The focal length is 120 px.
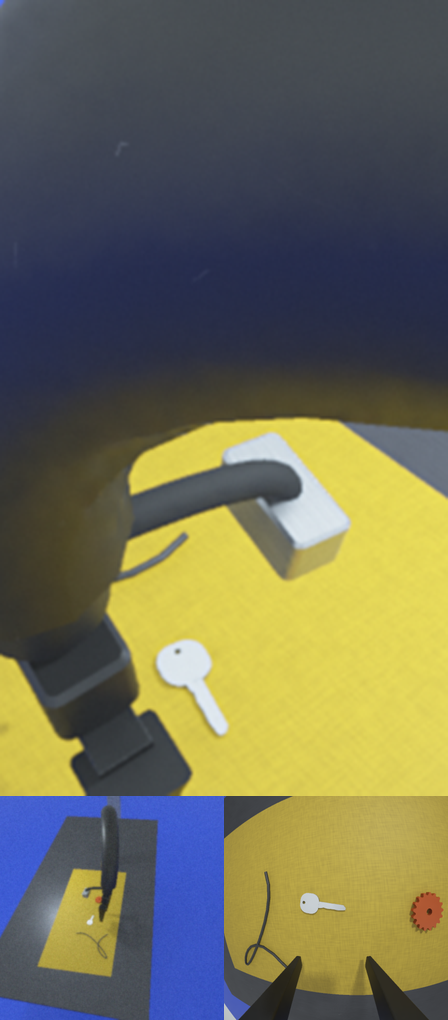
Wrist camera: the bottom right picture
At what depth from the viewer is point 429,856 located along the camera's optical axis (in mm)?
116

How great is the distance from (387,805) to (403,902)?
0.133 meters

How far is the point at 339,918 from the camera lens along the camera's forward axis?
0.148m

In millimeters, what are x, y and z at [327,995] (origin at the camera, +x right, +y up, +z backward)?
(-14, -144, -167)

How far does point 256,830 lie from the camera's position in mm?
159

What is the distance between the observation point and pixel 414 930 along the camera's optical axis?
5.15 inches

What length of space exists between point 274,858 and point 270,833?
0.163 ft

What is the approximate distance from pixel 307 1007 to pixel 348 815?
326 millimetres

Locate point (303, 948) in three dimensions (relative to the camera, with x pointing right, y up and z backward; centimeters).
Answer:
(-4.5, -5.7, -16.3)

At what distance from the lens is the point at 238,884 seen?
0.587 feet

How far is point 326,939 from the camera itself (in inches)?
6.08

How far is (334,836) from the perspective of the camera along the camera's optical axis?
0.449ft

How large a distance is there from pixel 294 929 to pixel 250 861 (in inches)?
5.61

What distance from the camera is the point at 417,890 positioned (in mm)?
125

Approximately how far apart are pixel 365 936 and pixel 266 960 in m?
0.175

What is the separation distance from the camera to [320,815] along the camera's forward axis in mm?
137

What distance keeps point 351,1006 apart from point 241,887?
0.285 m

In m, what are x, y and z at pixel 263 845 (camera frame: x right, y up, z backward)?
(-0.117, 0.101, -0.159)
